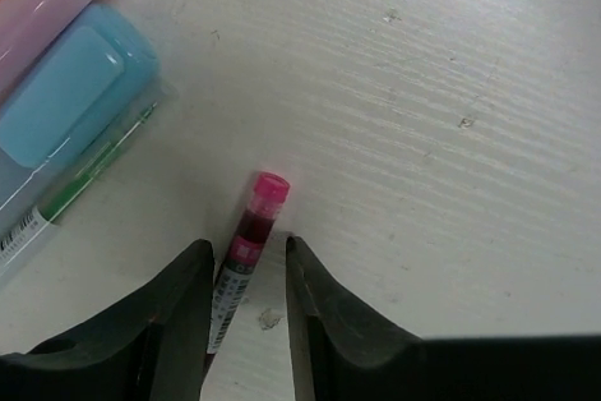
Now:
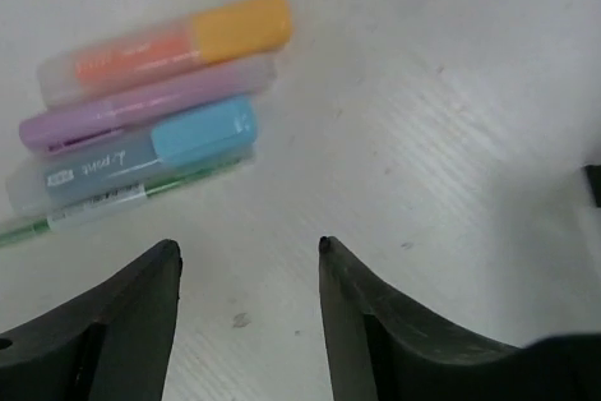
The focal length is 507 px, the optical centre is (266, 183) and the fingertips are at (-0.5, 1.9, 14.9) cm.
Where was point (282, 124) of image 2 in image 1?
[187, 18]
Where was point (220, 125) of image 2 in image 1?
[86, 75]
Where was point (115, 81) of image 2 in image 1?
out of view
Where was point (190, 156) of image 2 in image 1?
[73, 143]
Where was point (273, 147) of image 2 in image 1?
[192, 63]
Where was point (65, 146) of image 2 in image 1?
out of view
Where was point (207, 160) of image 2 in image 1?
[102, 136]
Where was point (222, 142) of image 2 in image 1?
[106, 98]
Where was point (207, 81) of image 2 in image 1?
[23, 11]
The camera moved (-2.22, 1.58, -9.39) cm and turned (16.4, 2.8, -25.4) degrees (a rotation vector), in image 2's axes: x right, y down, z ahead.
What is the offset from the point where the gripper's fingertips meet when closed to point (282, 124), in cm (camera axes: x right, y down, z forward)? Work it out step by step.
In image 1: (187, 18)
Lens distortion: small
Without the rotation = (187, 18) rotated by (-16.4, -2.8, 25.4) degrees = (211, 142)
Parallax in x = 211 − 282 = -71 px
Pixels from centre = 211 − 266 = -55 px
Depth = (focal length × move right − pixels from centre × move ahead) ÷ parallax = (507 × (-2.22) − (-55) × (-9.39)) ÷ (-71) = (-1125.54 − 516.45) ÷ (-71) = -1641.99 ÷ (-71) = 23.1 cm
Right of the camera = (x − centre x) × depth ÷ focal length = (282 − 266) × 23.1 ÷ 507 = 0.7 cm
Down from the camera = (y − centre y) × depth ÷ focal length = (124 − 183) × 23.1 ÷ 507 = -2.7 cm
From the fingertips = (right, down, depth) − fingertips = (0.7, -2.7, 23.1) − (-0.5, 1.9, 14.9) = (1.2, -4.6, 8.2) cm
Between the fingers? no
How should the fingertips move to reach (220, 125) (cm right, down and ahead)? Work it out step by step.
In image 1: (86, 75)
Lens distortion: small
Without the rotation = (86, 75) rotated by (-16.4, -2.8, 25.4) degrees = (98, 146)
Parallax in x = 98 − 220 = -122 px
Pixels from centre = 98 − 266 = -168 px
Depth = (focal length × move right − pixels from centre × move ahead) ÷ parallax = (507 × (-2.22) − (-168) × (-9.39)) ÷ (-122) = (-1125.54 − 1577.52) ÷ (-122) = -2703.06 ÷ (-122) = 22.2 cm
Right of the camera = (x − centre x) × depth ÷ focal length = (220 − 266) × 22.2 ÷ 507 = -2.0 cm
Down from the camera = (y − centre y) × depth ÷ focal length = (125 − 183) × 22.2 ÷ 507 = -2.5 cm
From the fingertips = (right, down, depth) − fingertips = (-2.0, -2.5, 22.2) − (-0.5, 1.9, 14.9) = (-1.5, -4.4, 7.3) cm
Between the fingers? no
